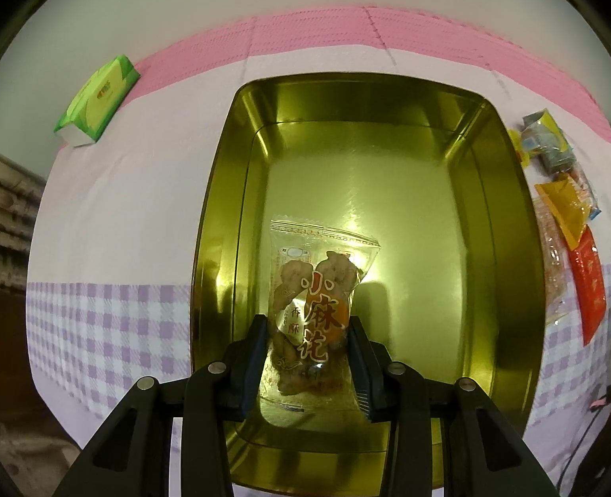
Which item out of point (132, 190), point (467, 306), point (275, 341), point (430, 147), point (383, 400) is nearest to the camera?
point (383, 400)

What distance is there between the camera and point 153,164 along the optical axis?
0.186 meters

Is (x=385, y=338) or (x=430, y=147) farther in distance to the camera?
(x=430, y=147)

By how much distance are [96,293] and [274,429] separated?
19.6 cm

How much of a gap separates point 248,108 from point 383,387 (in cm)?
16.8

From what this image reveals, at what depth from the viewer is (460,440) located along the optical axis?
42 millimetres

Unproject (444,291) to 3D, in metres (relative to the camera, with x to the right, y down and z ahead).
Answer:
(0.086, 0.026, 0.132)

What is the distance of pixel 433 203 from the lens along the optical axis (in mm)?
145

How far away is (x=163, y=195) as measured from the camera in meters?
0.175

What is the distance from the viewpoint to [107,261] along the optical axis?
6.66 inches

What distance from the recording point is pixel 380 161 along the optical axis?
0.155 metres

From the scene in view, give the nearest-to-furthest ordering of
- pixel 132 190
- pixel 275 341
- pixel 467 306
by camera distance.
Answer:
pixel 275 341, pixel 467 306, pixel 132 190

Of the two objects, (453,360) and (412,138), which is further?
(412,138)

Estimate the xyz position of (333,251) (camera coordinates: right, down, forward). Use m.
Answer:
(0.013, 0.002, 0.112)

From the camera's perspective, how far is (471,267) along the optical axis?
13.2 cm

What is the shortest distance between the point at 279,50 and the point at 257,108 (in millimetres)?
138

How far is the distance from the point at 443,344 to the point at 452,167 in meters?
0.124

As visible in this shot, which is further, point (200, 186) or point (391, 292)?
point (200, 186)

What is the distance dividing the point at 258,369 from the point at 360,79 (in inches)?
6.56

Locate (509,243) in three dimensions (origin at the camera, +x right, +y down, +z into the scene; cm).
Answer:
(12.9, -0.5, 11.4)

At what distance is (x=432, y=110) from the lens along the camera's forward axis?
0.450 feet

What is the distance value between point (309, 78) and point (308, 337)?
14.7 centimetres

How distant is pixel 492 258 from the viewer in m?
0.131
